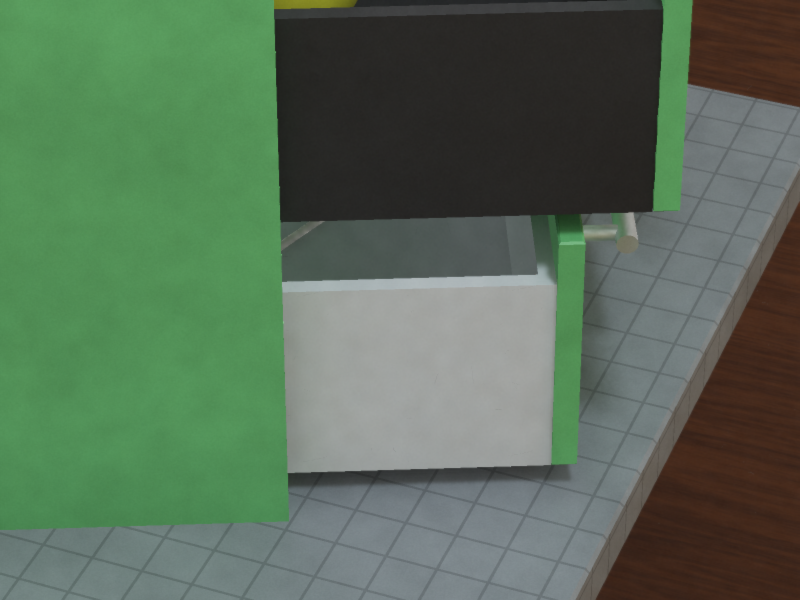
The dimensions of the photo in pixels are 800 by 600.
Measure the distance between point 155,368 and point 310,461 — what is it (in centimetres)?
10.4

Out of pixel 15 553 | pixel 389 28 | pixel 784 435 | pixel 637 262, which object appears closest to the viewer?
pixel 389 28

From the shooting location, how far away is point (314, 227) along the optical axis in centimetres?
170.5

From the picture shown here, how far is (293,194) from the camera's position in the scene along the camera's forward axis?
1.457 m

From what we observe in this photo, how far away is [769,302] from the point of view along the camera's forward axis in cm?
234.3

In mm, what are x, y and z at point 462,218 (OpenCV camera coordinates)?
(33, -42, 1713)

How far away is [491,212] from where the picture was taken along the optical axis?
4.816 feet

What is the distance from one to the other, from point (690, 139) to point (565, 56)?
38.9 centimetres

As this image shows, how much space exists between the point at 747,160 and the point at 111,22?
512mm

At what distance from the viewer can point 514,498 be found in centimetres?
155.7

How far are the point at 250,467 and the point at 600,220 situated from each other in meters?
0.301

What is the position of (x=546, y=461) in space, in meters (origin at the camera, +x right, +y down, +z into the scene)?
(0.069, 0.076, 1.556)

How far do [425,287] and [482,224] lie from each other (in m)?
0.221

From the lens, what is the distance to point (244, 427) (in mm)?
1509

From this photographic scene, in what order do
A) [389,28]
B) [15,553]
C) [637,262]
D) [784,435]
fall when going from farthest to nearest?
[784,435] → [637,262] → [15,553] → [389,28]

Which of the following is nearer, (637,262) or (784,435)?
(637,262)

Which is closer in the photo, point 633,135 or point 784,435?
point 633,135

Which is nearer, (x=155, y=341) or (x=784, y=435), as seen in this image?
(x=155, y=341)

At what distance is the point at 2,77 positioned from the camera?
1389mm

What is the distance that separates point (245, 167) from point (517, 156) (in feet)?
0.400

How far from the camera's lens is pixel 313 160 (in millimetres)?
1447

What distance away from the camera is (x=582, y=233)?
1.484m

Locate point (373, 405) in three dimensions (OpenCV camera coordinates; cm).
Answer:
(-1.2, 4.9, 153.1)
